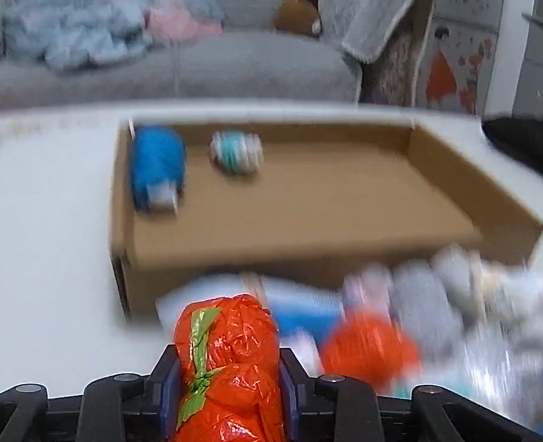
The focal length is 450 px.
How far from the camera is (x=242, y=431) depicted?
10.9 cm

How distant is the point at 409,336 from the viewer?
0.23m

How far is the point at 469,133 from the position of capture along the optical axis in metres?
0.66

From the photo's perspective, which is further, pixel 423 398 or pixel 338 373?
pixel 338 373

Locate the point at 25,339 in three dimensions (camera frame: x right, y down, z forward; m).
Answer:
(-0.149, 0.071, 0.238)

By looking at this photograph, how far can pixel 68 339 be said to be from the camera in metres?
0.24

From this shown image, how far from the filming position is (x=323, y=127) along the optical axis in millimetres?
480

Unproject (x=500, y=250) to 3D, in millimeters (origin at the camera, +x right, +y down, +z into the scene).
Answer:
(175, 20, 312)

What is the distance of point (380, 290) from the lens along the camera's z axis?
0.852 feet

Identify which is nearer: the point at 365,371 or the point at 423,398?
the point at 423,398

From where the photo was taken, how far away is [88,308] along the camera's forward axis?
0.27m

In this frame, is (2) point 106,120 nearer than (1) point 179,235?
No

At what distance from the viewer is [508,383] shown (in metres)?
0.20

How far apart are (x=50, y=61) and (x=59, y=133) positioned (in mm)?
823

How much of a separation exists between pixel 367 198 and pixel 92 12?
1.22 metres

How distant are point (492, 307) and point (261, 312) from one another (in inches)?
7.02

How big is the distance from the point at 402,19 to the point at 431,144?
103.2 cm
